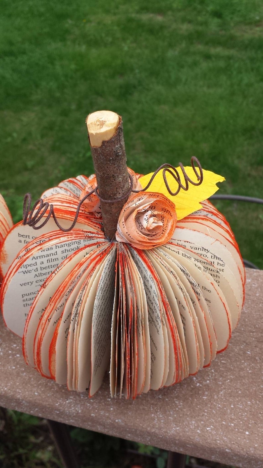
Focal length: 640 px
[request] Where along the depth axis is the yellow paper leaf, counting from the camera?
[reply] 40.7 centimetres
[request] How much farther from the viewer is pixel <238, 360> than pixel <120, 246>?
[reply] 7.4 centimetres
[request] What is the distance between the camera and the brown wire curl at <45, 205>?
[reply] 38.2 centimetres
